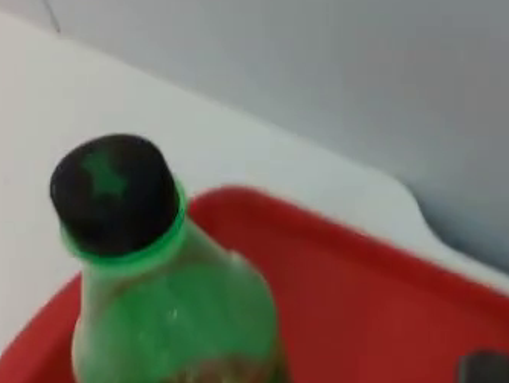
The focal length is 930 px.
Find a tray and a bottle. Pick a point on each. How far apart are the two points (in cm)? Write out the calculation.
Tray: pixel (380, 325), depth: about 47.4 cm
Bottle: pixel (180, 365), depth: about 25.9 cm
Offset across the image: about 6.0 cm
Depth offset = 47.4 - 25.9 = 21.5 cm
Distance = sqrt(offset across the image^2 + depth offset^2) = sqrt(6.0^2 + 21.5^2) = 22.3 cm
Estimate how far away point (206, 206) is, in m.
0.512
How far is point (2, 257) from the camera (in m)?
0.520
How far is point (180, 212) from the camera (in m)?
0.240
